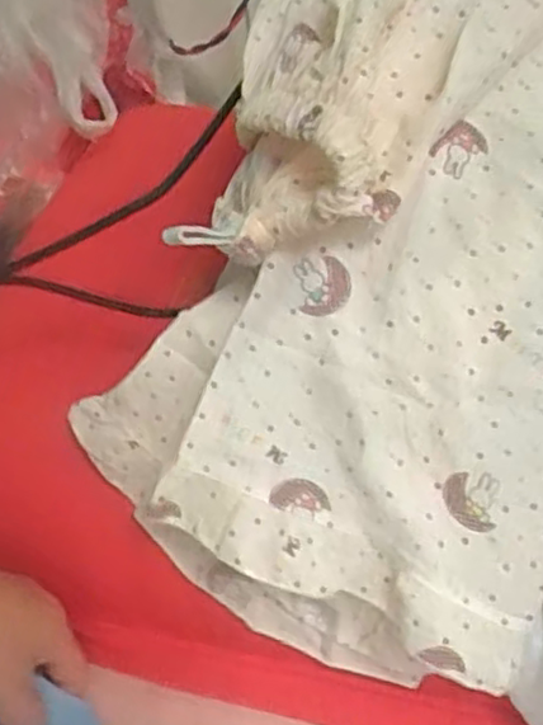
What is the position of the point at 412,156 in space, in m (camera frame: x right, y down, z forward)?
(0.057, -0.082, 0.341)

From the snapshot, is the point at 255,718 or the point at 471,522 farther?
the point at 255,718

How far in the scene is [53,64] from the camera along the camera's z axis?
579 millimetres

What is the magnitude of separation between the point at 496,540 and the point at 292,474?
9.1cm

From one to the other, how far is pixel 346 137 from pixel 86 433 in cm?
20.7

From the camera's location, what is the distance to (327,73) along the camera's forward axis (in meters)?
0.328

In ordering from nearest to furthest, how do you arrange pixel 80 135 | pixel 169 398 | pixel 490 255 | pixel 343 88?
1. pixel 343 88
2. pixel 490 255
3. pixel 169 398
4. pixel 80 135

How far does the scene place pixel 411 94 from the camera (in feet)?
1.188

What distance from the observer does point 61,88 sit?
570 millimetres

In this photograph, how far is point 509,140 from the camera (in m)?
0.359

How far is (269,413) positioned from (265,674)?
160mm

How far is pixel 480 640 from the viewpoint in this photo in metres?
0.354

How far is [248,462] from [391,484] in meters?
0.062

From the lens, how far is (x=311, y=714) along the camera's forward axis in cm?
43.3

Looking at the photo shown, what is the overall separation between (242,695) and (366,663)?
74 mm

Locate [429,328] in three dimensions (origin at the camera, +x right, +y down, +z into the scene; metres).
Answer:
(0.065, -0.014, 0.349)

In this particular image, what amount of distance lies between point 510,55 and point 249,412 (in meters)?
0.186

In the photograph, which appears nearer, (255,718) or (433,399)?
(433,399)

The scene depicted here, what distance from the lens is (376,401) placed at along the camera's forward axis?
13.94 inches

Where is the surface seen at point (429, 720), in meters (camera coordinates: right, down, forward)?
(0.081, 0.183, 0.428)

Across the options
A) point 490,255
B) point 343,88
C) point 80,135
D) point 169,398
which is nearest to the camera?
point 343,88

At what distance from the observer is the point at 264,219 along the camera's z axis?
0.353 metres

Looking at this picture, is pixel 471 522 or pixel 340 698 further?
pixel 340 698
